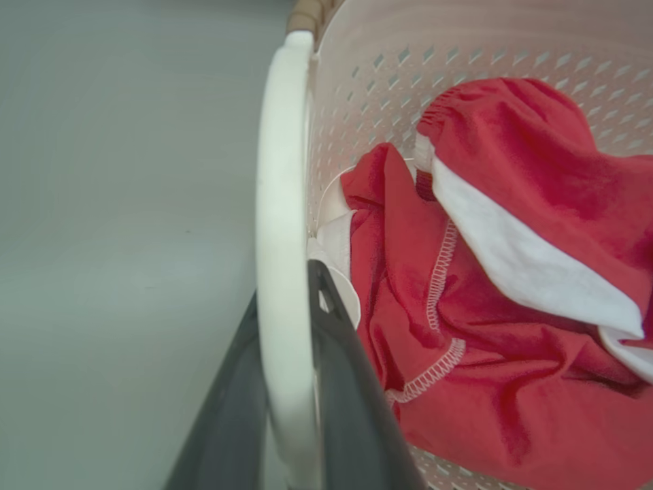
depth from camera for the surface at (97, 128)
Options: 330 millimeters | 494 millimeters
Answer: 330 millimeters
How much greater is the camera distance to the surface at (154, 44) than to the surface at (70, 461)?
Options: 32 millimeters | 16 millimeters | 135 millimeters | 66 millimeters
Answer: 135 millimeters
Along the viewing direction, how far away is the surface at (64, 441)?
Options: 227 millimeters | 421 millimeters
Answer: 227 millimeters
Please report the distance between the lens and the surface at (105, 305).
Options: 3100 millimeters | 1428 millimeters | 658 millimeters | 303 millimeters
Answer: 303 millimeters
